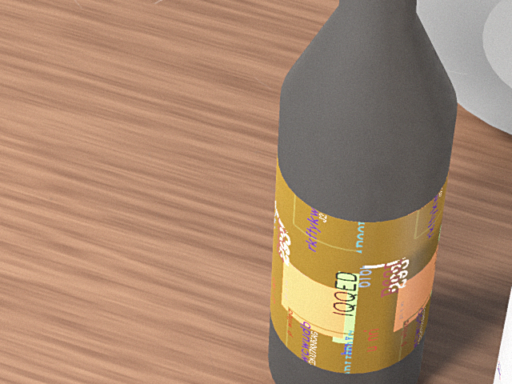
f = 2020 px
Estimate the real-world distance between the spot at (315, 242) and the spot at (310, 10). [cm] Round it.
=> 31 centimeters.
What is the distance between the camera and the spot at (287, 168) (cm)? Round it.
=> 87 centimeters.
Looking at this photo, is the spot at (22, 327) or the spot at (310, 10) farther from where the picture was taken?
=> The spot at (310, 10).
